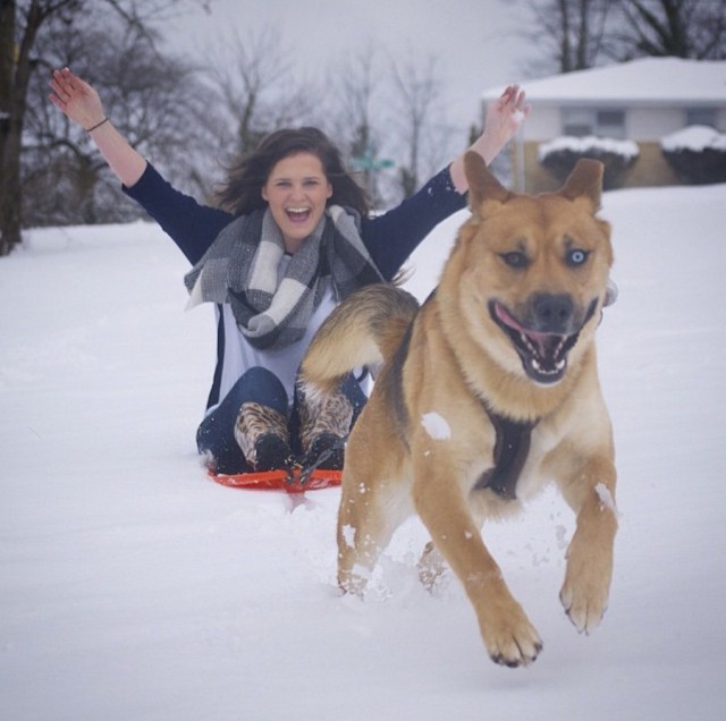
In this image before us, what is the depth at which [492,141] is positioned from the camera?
14.3 ft

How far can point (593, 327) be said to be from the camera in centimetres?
296

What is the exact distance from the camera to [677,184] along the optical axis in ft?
94.6

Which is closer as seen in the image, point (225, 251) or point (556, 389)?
point (556, 389)

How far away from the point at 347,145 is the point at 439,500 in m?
39.1

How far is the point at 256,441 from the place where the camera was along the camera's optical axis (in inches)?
183

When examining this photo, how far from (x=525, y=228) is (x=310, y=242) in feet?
7.79

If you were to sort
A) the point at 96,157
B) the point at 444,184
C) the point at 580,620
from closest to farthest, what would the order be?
the point at 580,620 → the point at 444,184 → the point at 96,157

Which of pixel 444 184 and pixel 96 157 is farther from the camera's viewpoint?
pixel 96 157

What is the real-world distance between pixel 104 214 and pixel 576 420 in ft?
90.1

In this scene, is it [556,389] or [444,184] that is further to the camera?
[444,184]

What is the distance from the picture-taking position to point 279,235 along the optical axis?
5188 millimetres

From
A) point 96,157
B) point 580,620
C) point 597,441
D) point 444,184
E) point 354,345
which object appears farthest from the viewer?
point 96,157

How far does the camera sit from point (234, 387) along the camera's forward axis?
4.99 meters

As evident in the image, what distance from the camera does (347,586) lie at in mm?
3146

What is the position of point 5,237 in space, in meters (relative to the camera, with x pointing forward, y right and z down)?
(18.77, -6.82, -2.35)

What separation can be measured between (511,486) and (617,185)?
26940 mm

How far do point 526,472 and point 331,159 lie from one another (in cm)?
286

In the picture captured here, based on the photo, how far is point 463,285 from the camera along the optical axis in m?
3.04

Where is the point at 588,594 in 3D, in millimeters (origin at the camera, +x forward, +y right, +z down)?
(2475, 566, 589)

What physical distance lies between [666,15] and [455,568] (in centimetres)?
4203

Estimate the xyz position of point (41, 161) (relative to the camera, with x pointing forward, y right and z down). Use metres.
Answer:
(23.83, -7.78, -4.82)

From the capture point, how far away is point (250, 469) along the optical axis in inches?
196
